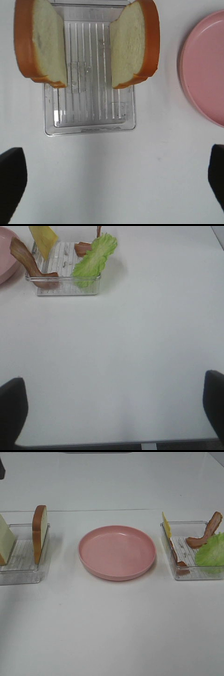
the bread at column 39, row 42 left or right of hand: left
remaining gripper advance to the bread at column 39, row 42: 15.8 centimeters
